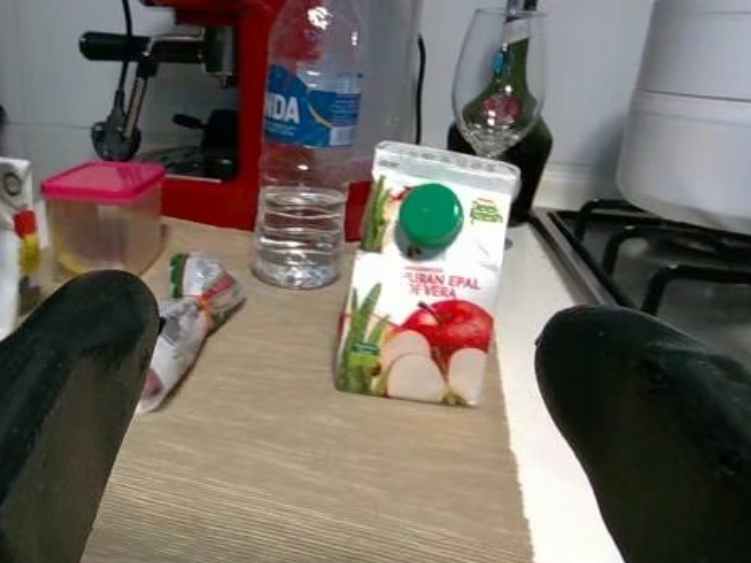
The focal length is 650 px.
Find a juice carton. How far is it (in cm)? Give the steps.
Position in the image: (423, 279)
Edges: (403, 399), (449, 151)
Apparent size = √((449 - 403)² + (399 - 151)²) = 252 px
Actual size ≈ 11.7 cm
Distance = focal length × actual size / apparent size = 650 × 11.7 / 252 = 30.2 cm
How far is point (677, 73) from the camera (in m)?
0.49
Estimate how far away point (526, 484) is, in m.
0.26
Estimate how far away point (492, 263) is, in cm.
29.0
